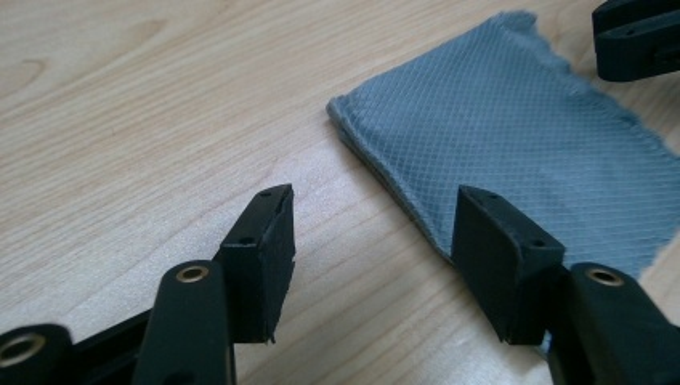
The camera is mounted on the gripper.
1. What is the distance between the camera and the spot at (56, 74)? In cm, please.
From where the picture was taken, the spot at (56, 74) is about 13.9 centimetres away.
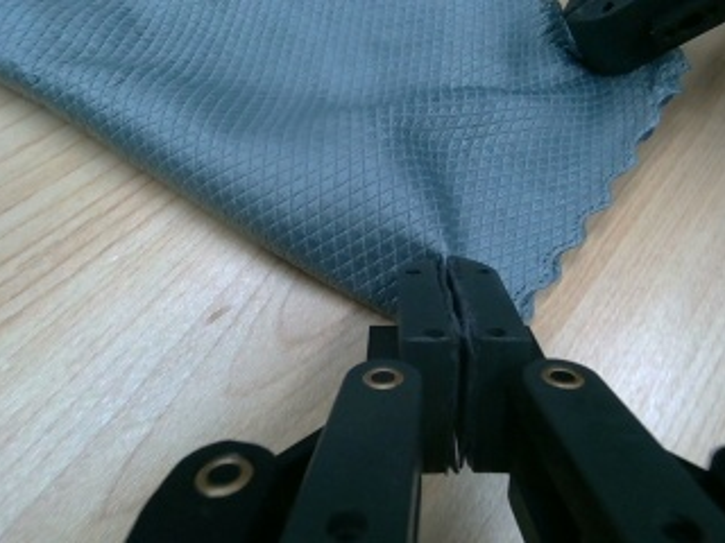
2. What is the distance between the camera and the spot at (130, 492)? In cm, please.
From where the picture was taken, the spot at (130, 492) is about 9.7 centimetres away.
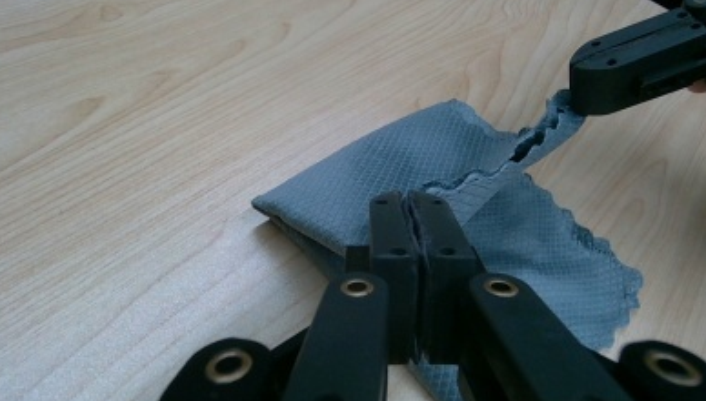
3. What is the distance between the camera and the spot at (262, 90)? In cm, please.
From where the picture was taken, the spot at (262, 90) is about 21.5 centimetres away.
